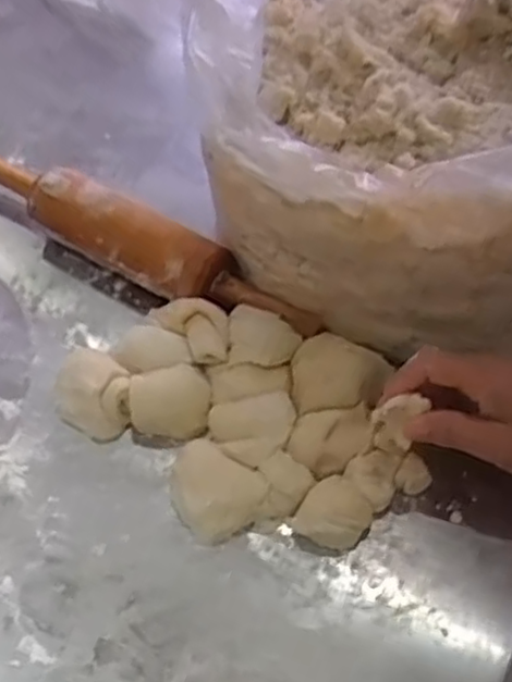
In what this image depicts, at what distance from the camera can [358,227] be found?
455 mm

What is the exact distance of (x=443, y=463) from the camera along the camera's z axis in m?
0.499

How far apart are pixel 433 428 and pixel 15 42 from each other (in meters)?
0.629

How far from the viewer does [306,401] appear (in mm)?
506

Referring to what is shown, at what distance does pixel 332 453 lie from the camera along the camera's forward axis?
494 millimetres

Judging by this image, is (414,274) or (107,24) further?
(107,24)

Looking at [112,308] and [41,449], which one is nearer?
[41,449]

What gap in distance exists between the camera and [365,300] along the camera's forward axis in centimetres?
51.2

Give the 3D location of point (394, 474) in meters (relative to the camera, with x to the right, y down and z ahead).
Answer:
(0.094, 0.091, 0.494)

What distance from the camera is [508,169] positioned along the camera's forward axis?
15.94 inches

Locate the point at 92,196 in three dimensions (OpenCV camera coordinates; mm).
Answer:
(-124, -107, 598)

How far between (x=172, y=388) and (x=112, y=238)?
0.439 feet

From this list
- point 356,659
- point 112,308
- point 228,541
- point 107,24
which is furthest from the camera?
point 107,24

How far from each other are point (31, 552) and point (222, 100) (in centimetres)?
30.5

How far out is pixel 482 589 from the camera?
456 mm

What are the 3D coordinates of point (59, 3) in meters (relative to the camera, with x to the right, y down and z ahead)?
(-0.201, -0.342, 0.837)

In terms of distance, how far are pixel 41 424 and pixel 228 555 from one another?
0.568ft

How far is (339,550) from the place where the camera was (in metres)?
0.471

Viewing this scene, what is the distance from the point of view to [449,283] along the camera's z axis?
468mm

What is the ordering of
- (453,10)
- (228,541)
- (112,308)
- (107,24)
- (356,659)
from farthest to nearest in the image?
(107,24)
(112,308)
(453,10)
(228,541)
(356,659)

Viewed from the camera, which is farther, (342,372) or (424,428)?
(342,372)

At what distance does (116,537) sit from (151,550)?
2.6cm

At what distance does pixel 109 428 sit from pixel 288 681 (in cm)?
21.2
